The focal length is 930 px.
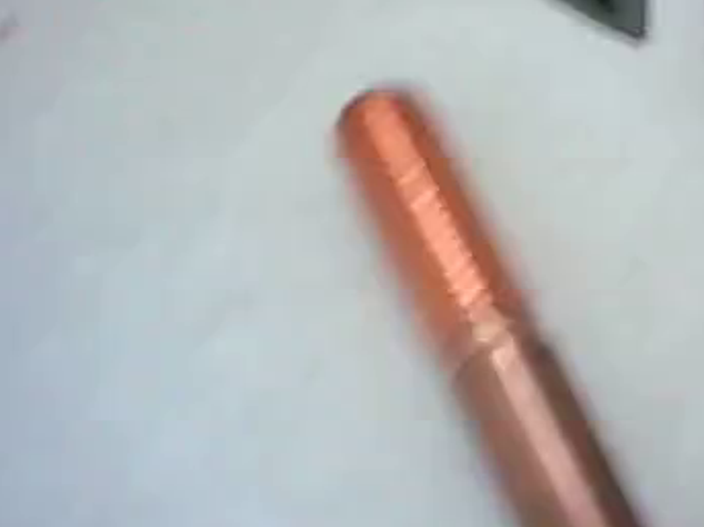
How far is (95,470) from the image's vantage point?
212 mm

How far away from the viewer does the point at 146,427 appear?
20.7cm

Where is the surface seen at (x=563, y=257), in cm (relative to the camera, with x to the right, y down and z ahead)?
(4.3, -0.1, 19.0)

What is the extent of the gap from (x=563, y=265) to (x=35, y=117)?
10.7cm

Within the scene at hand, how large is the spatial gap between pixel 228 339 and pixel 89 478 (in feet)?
0.16

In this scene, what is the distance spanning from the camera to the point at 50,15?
0.17 meters

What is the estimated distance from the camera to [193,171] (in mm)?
180

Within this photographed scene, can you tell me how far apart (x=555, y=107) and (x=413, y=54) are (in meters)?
0.03

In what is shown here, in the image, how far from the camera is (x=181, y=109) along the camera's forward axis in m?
0.17

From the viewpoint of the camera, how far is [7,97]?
173 mm

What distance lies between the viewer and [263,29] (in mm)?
167

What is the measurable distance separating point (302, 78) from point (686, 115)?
73 millimetres

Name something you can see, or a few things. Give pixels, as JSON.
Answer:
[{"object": "copper shank", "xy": [505, 368]}]

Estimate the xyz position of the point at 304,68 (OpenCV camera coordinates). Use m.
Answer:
(-0.009, -0.036, 0.170)

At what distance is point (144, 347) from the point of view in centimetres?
19.8
